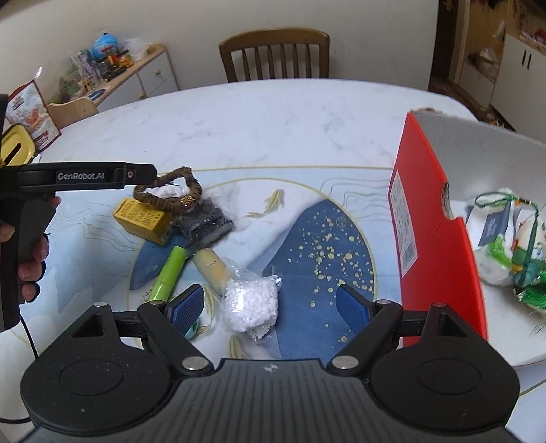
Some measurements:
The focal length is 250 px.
Please report the distance between the lens and the spot at pixel (288, 185).
=> Approximately 294 millimeters
If I'm looking through this camera, how far away is the open red cardboard box at (433, 222)?
=> Approximately 146 millimeters
the depth at the lime-green tube at (169, 273)?
=> Approximately 226 millimeters
From this vantage point, how far off is the spot at pixel (87, 278)?
=> Approximately 248 millimeters
At what distance from the camera does the spot at pixel (314, 311) appear?
=> Approximately 204 millimeters
Tell me how far it is between the spot at pixel (382, 269) and the lime-green tube at (169, 273).
=> Approximately 200 millimeters
